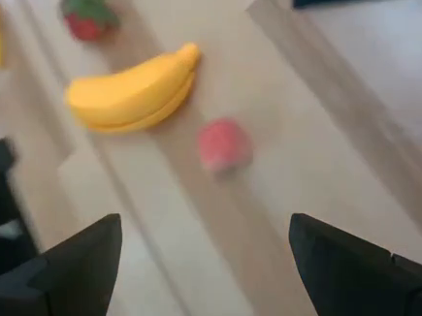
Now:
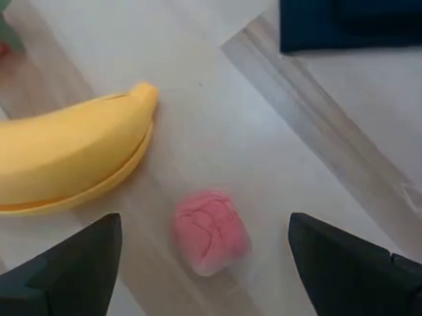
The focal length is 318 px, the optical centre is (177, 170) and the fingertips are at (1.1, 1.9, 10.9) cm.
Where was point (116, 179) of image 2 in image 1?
[166, 110]
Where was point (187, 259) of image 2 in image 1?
[203, 158]
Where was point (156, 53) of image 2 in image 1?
[201, 19]
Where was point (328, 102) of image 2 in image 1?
[326, 47]
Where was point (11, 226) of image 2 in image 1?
[115, 141]
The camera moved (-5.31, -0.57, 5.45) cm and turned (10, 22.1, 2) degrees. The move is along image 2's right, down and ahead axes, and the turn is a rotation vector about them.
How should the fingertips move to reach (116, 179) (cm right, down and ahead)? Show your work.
Match in image 1: (166, 110)
Lens distortion: small
With the camera's turn undone = (166, 110) rotated by (-10, -22.1, -2) degrees = (35, 167)
Shift in x = 35 - 116 = -81 px
Pixels from centre = 35 - 177 = -142 px
Depth = (focal length * move right - pixels from centre * move ahead) / shift = (318 * (-5.31) - (-142) * 5.45) / (-81) = (-1688.58 - (-773.9)) / (-81) = -914.68 / (-81) = 11.3 cm
Right of the camera = (x - centre x) * depth / focal length = (116 - 177) * 11.3 / 318 = -2.2 cm
Down from the camera = (y - centre y) * depth / focal length = (179 - 170) * 11.3 / 318 = 0.3 cm
Offset = (right, down, depth) - fingertips = (-2.2, 0.3, 11.3) - (1.1, 1.9, 10.9) = (-3.3, -1.6, 0.4) cm
Between the fingers? maybe
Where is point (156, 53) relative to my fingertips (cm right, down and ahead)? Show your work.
Match in image 1: (201, 19)
Lens distortion: small
With the camera's turn undone = (201, 19) rotated by (-10, -22.1, -2) degrees = (73, 79)
Shift in x = 73 - 156 = -83 px
Pixels from centre = 73 - 177 = -104 px
Depth = (focal length * move right - pixels from centre * move ahead) / shift = (318 * (-5.31) - (-104) * 5.45) / (-83) = (-1688.58 - (-566.8)) / (-83) = -1121.78 / (-83) = 13.5 cm
Right of the camera = (x - centre x) * depth / focal length = (156 - 177) * 13.5 / 318 = -0.9 cm
Down from the camera = (y - centre y) * depth / focal length = (53 - 170) * 13.5 / 318 = -5.0 cm
Offset = (right, down, depth) - fingertips = (-0.9, -5.0, 13.5) - (1.1, 1.9, 10.9) = (-2.0, -6.9, 2.6) cm
Between the fingers? no
